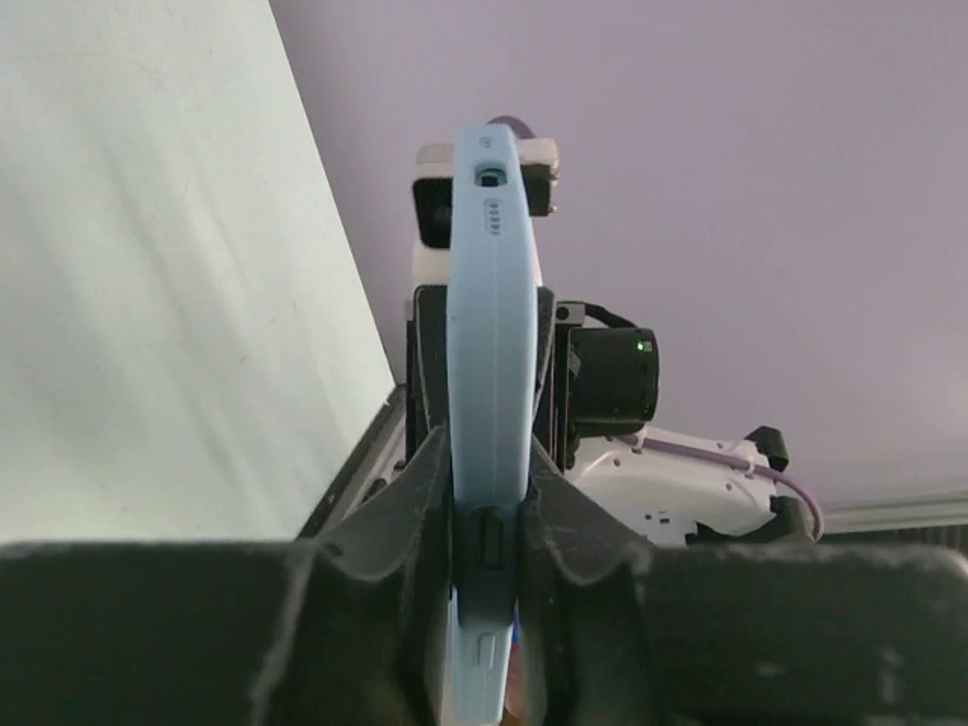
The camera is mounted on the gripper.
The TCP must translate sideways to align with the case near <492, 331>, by 0.2 cm to the right.
